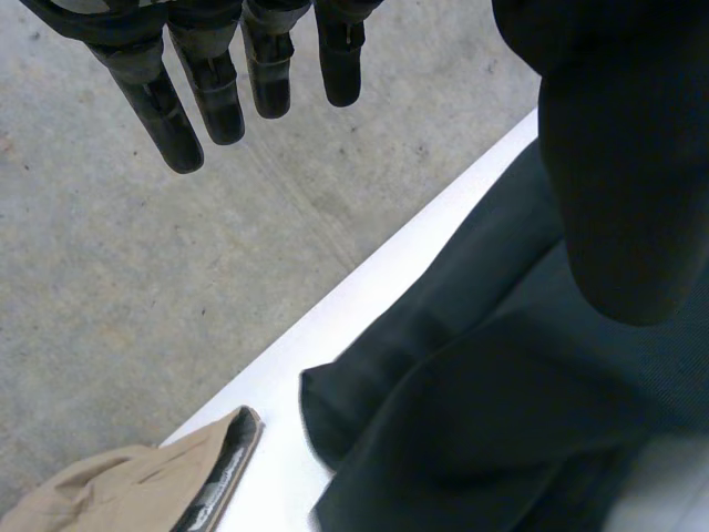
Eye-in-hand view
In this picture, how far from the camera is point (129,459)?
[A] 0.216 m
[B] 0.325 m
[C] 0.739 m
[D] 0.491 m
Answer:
D
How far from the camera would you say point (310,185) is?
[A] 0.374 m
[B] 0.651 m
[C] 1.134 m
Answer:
B
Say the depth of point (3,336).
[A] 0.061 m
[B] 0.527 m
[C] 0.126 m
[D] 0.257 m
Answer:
B
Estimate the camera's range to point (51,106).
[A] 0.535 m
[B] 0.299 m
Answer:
A
